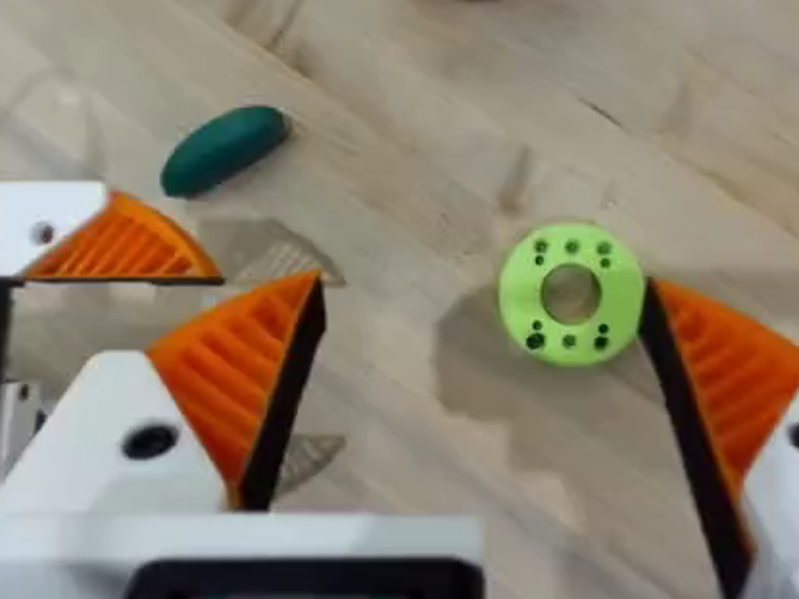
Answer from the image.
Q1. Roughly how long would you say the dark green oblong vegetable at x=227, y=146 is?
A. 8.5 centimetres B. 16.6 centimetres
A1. A

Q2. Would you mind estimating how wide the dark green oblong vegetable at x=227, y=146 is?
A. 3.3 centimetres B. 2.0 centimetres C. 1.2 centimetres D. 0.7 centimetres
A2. A

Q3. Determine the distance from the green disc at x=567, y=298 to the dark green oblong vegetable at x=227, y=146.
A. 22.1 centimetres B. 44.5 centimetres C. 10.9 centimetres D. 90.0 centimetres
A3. A

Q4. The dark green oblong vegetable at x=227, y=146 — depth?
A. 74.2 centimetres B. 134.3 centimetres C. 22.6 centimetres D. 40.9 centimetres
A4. D

